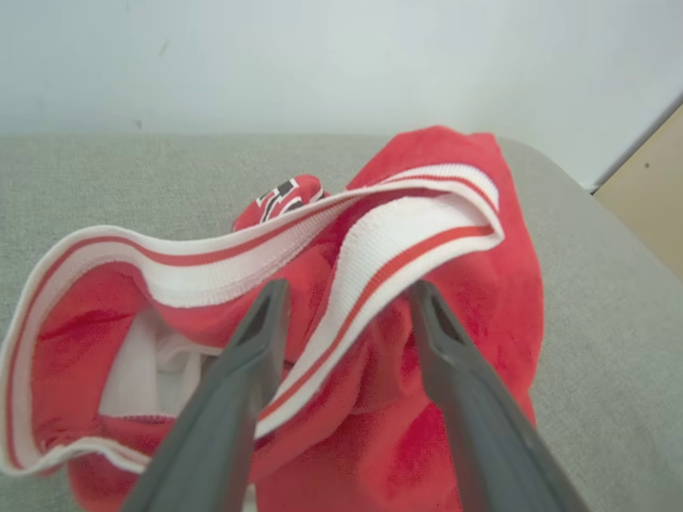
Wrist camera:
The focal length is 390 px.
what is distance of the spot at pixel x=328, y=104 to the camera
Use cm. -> The distance between the lens and the spot at pixel x=328, y=104 is 56.7 centimetres.
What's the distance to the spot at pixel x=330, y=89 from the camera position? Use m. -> The range from the camera to the spot at pixel x=330, y=89 is 0.551 metres.
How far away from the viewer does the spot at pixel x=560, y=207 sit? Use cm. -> Seen from the camera, the spot at pixel x=560, y=207 lies at a depth of 47.1 centimetres.
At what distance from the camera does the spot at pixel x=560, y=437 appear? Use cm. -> The z-distance from the camera to the spot at pixel x=560, y=437 is 24.7 centimetres.
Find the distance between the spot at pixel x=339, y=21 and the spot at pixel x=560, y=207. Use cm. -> The real-world distance between the spot at pixel x=339, y=21 and the spot at pixel x=560, y=207 is approximately 35.5 centimetres.
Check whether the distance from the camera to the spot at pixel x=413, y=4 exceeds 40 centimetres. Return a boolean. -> True
